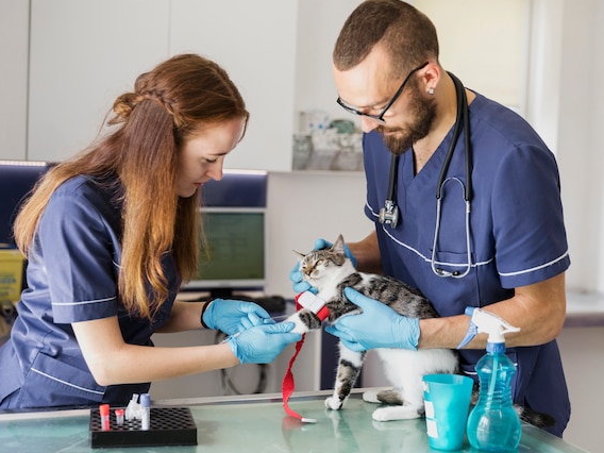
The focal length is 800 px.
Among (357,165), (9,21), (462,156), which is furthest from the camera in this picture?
(357,165)

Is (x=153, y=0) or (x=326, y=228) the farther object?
(x=326, y=228)

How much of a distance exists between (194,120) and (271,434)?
2.09ft

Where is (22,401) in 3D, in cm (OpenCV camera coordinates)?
(-57, 36, 163)

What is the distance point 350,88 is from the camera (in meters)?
1.70

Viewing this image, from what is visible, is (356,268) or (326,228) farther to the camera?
(326,228)

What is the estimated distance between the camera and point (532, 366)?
69.3 inches

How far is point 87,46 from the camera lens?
2983 mm

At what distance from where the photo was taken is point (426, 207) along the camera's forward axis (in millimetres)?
1822

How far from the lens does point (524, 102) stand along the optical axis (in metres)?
4.06

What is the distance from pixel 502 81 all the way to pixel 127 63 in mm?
1970

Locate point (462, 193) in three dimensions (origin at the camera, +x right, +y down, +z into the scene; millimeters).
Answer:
(347, -73, 1731)

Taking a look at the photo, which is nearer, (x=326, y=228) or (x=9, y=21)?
(x=9, y=21)

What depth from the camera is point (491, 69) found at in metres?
4.02

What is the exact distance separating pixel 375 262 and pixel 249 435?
2.63 feet

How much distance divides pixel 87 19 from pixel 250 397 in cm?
183

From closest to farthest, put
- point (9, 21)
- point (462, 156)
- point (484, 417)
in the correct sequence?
point (484, 417), point (462, 156), point (9, 21)

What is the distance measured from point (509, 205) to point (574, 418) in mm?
2336

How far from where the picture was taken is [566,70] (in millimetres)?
3847

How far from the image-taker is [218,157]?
1.71 meters

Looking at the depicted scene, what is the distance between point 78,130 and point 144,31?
0.45 m

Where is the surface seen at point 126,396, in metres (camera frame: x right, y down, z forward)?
(-0.37, 0.36, 1.70)

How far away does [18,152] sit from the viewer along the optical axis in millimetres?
2945
